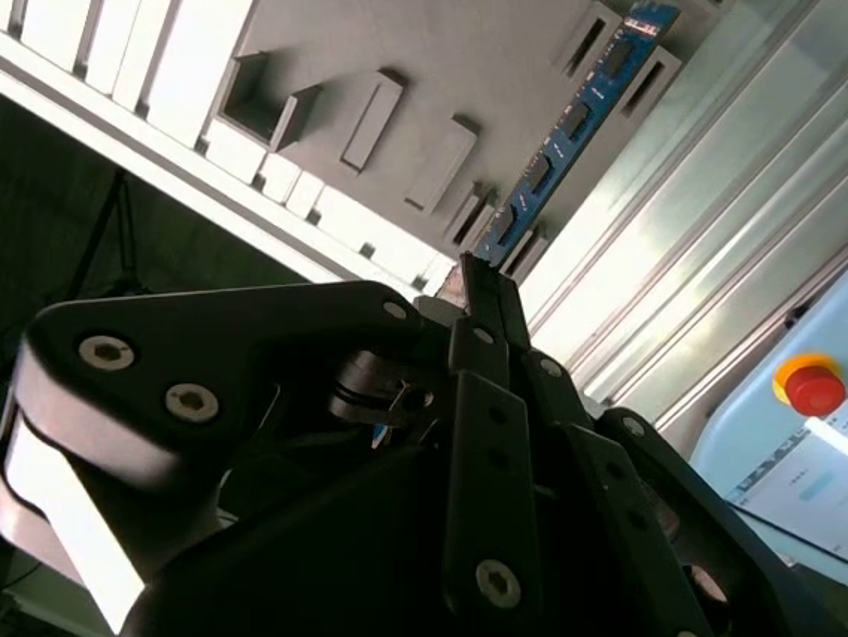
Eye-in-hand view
(1) Judging by the image, how wide do you think the red button is? Tell me briefly.
Solution: Somewhere near 0.030 m.
(2) How far off is the red button from whoever took this picture? Tell me briefly.
Solution: 0.333 m, roughly.
